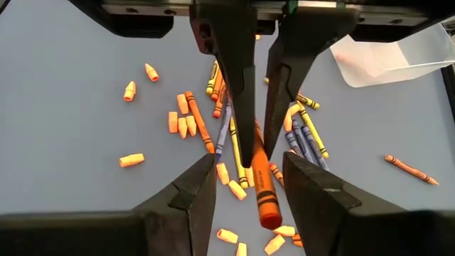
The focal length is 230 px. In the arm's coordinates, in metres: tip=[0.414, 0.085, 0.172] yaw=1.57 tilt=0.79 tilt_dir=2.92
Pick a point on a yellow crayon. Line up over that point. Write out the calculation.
Yellow crayon: pixel (245, 181)
Spot straight below the gripper: (249, 165)
Gap right in the image ≈ 0.050 m
Gap up in the image ≈ 0.024 m (measured in the arm's xy plane; from this camera angle, the point appears below the landing spot)
Image right, in the arm's axes = (cos(yaw), sin(yaw)) = (cos(1.57), sin(1.57)) = (0.001, 1.000)
Image up, in the arm's axes = (-sin(yaw), cos(yaw)) = (-1.000, 0.001)
Move = gap right * image right + gap up * image up = 0.050 * (0.001, 1.000) + 0.024 * (-1.000, 0.001) = (-0.024, 0.050) m
Target = tip + move = (0.414, 0.085) + (-0.024, 0.050) = (0.390, 0.135) m
Distance to move = sqrt((-0.024)^2 + 0.050^2) = 0.055 m
Already lined up (within 0.02 m)? 0.055 >= 0.02, so no
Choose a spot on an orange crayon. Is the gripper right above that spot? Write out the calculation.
Orange crayon: pixel (271, 219)
Spot straight below the gripper: (249, 165)
Gap right in the image ≈ 0.003 m
Gap up in the image ≈ -0.024 m
Image right, in the arm's axes = (cos(yaw), sin(yaw)) = (cos(1.57), sin(1.57)) = (0.001, 1.000)
Image up, in the arm's axes = (-sin(yaw), cos(yaw)) = (-1.000, 0.001)
Move = gap right * image right + gap up * image up = 0.003 * (0.001, 1.000) + (-0.024) * (-1.000, 0.001) = (0.024, 0.003) m
Target = tip + move = (0.414, 0.085) + (0.024, 0.003) = (0.438, 0.088) m
Distance to move = sqrt(0.024^2 + 0.003^2) = 0.024 m
Lined up (within 0.02 m)? 0.024 >= 0.02, so no
